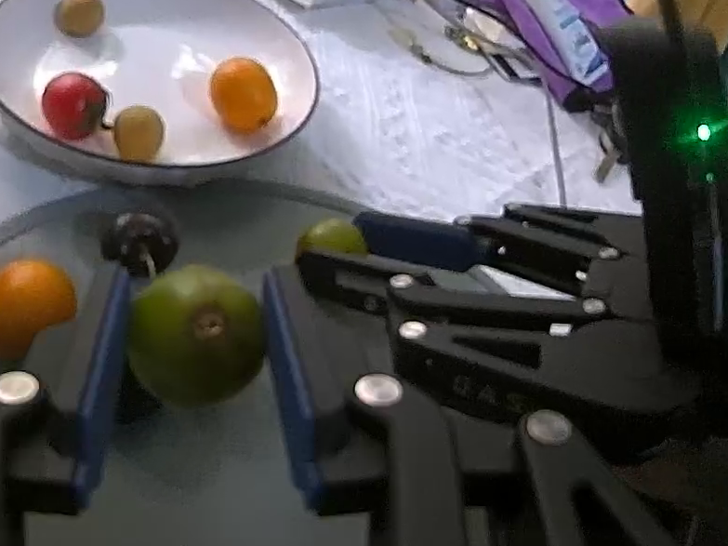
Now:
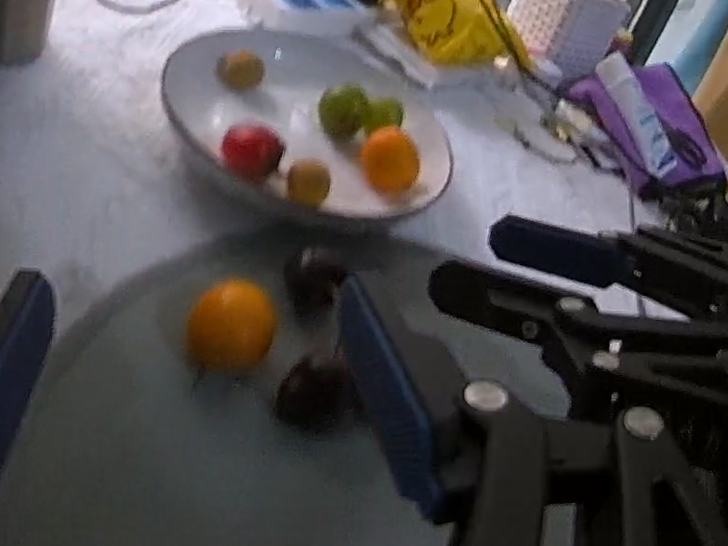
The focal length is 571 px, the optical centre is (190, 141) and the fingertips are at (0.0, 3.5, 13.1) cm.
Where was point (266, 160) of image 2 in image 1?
[86, 115]
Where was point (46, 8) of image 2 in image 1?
out of view
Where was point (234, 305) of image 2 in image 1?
[24, 287]
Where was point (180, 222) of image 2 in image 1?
[1, 191]
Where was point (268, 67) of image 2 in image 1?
[108, 8]
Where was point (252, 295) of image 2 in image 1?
[45, 273]
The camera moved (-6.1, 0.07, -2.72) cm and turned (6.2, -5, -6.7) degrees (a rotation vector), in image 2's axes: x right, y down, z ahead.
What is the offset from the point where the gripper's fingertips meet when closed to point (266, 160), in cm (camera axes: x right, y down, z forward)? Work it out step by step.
In image 1: (86, 115)
Lens distortion: small
Corrected for the turn = (86, 115) rotated by (-6.2, 5, 6.7) degrees = (137, 168)
Shift in x = 137 - 266 = -129 px
Pixels from centre = 137 - 190 = -53 px
Depth = (focal length · move right - pixels from centre · move ahead) / shift = (571 · (-6.1) - (-53) · (-2.72)) / (-129) = (-3483.1 - 144.16) / (-129) = -3627.26 / (-129) = 28.1 cm
Right of the camera = (x - centre x) · depth / focal length = (266 - 190) · 28.1 / 571 = 3.7 cm
Down from the camera = (y - centre y) · depth / focal length = (160 - 141) · 28.1 / 571 = 0.9 cm
Offset = (right, down, depth) - fingertips = (3.7, 0.9, 28.1) - (0.0, 3.5, 13.1) = (3.7, -2.6, 15.0) cm
Between the fingers? no
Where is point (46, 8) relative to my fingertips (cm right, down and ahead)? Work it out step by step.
In image 1: out of view, so can't triangulate
Depth by eye ≈ 33.2 cm
Right of the camera ≈ -8.7 cm
Down from the camera ≈ -8.0 cm
Offset = (right, down, depth) - fingertips = (-8.7, -8.0, 33.2) - (0.0, 3.5, 13.1) = (-8.7, -11.5, 20.1) cm
Between the fingers? no
